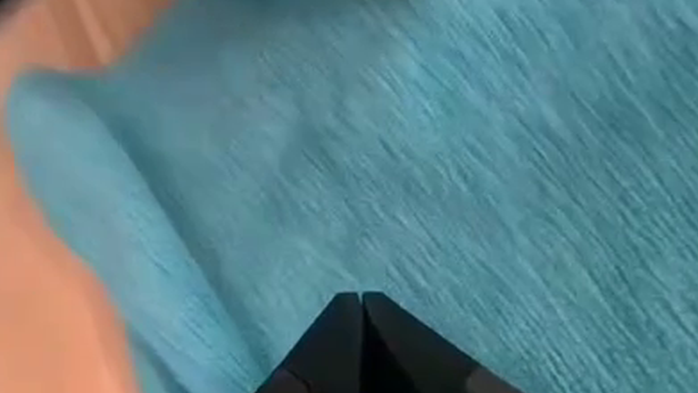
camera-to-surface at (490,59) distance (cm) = 14.7
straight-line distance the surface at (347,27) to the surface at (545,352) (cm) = 10.3
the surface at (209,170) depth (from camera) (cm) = 18.0
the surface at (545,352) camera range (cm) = 12.4
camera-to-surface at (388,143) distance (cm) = 15.4
